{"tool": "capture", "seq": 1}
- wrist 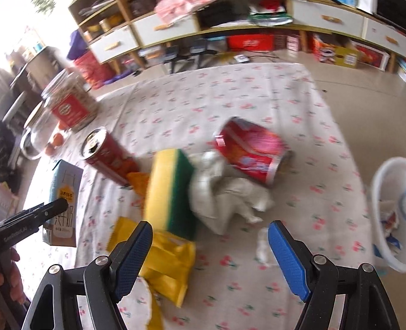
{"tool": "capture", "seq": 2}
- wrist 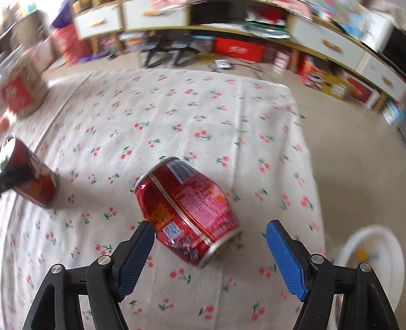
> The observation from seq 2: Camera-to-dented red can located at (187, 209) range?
approximately 13.7 centimeters
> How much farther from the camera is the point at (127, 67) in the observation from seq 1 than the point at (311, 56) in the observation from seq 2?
41.3 centimeters
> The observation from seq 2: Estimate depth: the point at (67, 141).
approximately 20.8 centimeters
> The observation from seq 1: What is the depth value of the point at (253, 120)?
approximately 25.5 centimeters
